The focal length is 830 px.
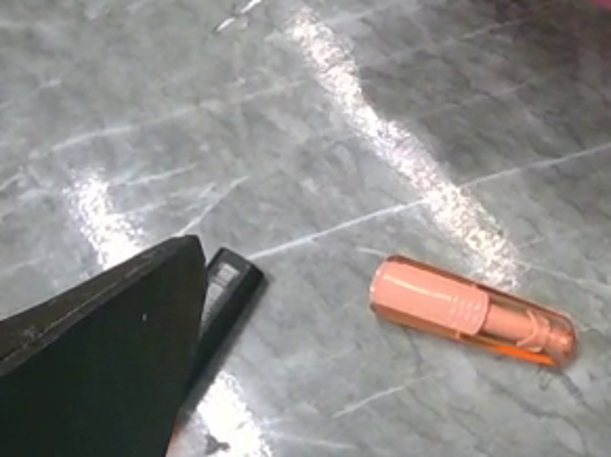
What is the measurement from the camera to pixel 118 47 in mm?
432

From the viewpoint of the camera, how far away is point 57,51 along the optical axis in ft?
1.443

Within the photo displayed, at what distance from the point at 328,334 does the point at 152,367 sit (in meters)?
0.231

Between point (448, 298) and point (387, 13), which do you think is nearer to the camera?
point (448, 298)

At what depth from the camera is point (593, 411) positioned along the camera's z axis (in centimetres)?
32.2

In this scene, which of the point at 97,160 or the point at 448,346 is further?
the point at 97,160

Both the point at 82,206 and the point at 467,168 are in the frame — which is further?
the point at 82,206

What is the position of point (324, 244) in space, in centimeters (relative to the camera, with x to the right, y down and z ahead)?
(0.9, 0.7, 37.2)

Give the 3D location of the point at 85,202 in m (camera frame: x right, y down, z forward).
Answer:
(-0.101, -0.013, 0.409)

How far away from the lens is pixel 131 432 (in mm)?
125

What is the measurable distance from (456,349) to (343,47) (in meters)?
0.156

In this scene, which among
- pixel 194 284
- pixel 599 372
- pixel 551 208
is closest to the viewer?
pixel 194 284

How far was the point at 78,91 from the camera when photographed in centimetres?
42.9

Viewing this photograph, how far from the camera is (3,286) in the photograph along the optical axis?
0.406 m

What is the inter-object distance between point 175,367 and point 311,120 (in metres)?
0.261

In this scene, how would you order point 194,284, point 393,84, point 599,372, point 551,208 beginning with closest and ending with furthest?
point 194,284
point 599,372
point 551,208
point 393,84

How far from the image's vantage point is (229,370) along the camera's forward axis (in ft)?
1.200

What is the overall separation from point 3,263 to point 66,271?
32mm

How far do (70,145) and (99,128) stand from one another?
1.6 centimetres

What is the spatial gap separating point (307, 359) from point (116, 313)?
24.5 cm

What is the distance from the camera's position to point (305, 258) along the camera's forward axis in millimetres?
372

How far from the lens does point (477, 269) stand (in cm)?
35.0

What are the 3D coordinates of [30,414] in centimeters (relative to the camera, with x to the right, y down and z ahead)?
(-2.9, 2.0, 9.7)
